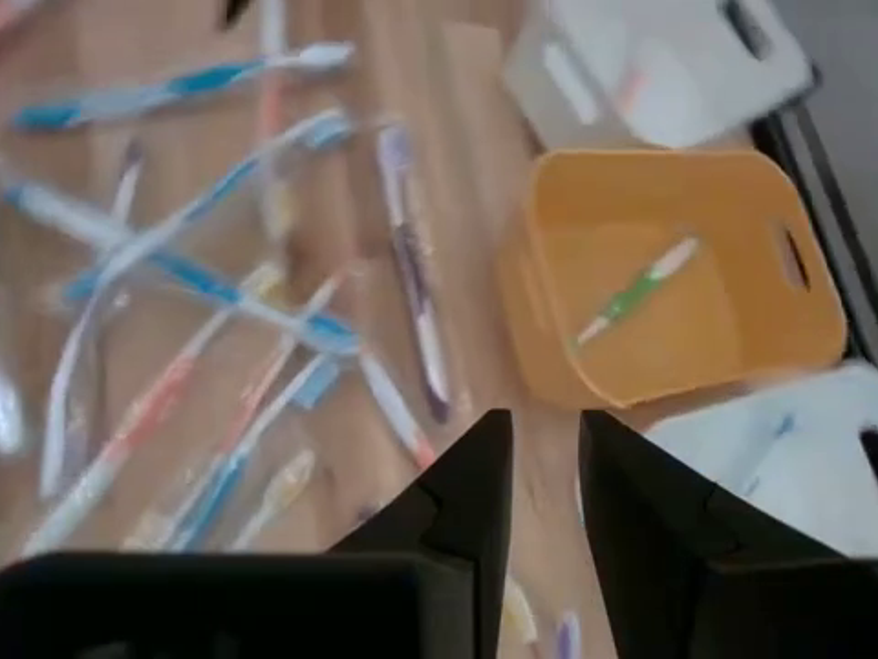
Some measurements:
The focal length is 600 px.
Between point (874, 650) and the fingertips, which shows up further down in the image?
In the image, point (874, 650) appears further down.
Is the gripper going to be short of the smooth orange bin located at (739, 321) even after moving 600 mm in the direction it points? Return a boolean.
false
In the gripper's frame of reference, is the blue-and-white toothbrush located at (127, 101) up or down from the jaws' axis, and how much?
The up/down offset of the blue-and-white toothbrush located at (127, 101) from the tool axis, in the gripper's own frame, is 0.061 m up.
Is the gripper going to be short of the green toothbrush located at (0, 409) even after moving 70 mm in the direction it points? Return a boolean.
true
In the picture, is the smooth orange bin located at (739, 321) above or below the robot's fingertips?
In the picture, the smooth orange bin located at (739, 321) is above the robot's fingertips.
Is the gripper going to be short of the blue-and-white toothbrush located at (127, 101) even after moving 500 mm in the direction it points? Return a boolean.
false
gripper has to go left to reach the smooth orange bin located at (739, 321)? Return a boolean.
false
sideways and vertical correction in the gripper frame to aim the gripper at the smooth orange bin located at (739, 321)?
The in-plane displacement from the gripper axis to the smooth orange bin located at (739, 321) amounts to 0.169 m to the right and 0.087 m down.
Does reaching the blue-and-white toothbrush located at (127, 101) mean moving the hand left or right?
To reach the blue-and-white toothbrush located at (127, 101), the hand has to go left.
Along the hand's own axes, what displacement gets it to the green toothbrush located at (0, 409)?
The TCP reaches the green toothbrush located at (0, 409) after a tool-frame translation of 0.222 m to the left, 0.064 m down and 0.130 m forward.
